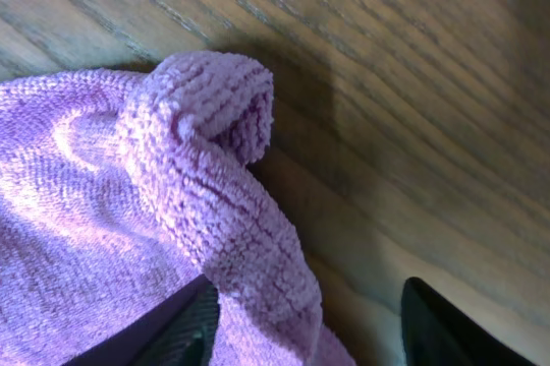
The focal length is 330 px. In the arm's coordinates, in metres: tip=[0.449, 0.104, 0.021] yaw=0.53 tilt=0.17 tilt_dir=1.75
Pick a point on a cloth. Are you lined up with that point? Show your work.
Cloth: at (131, 208)
Spot straight below the gripper: (307, 302)
Error right in the image: about -0.057 m
Error up in the image: about 0.021 m
Image right, in the arm's axes = (cos(yaw), sin(yaw)) = (cos(0.53), sin(0.53)) = (0.863, 0.506)
Image up, in the arm's axes = (-sin(yaw), cos(yaw)) = (-0.506, 0.863)
Move = error right * image right + error up * image up = -0.057 * (0.863, 0.506) + 0.021 * (-0.506, 0.863) = (-0.060, -0.011) m
New position = tip + move = (0.449, 0.104) + (-0.060, -0.011) = (0.389, 0.093) m
Length of the move = sqrt((-0.060)^2 + (-0.011)^2) = 0.061 m
Lined up (within 0.02 m)? 0.061 >= 0.02, so no
